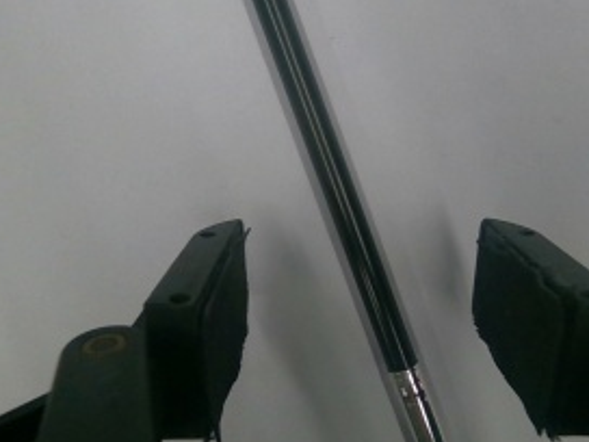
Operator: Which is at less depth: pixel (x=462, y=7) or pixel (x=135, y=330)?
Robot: pixel (x=135, y=330)
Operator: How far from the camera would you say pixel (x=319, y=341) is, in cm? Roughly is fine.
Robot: about 12 cm
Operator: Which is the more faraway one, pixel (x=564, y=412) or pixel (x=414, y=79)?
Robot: pixel (x=414, y=79)
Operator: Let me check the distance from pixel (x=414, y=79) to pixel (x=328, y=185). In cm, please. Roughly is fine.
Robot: about 3 cm
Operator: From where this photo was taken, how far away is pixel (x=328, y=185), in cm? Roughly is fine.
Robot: about 11 cm
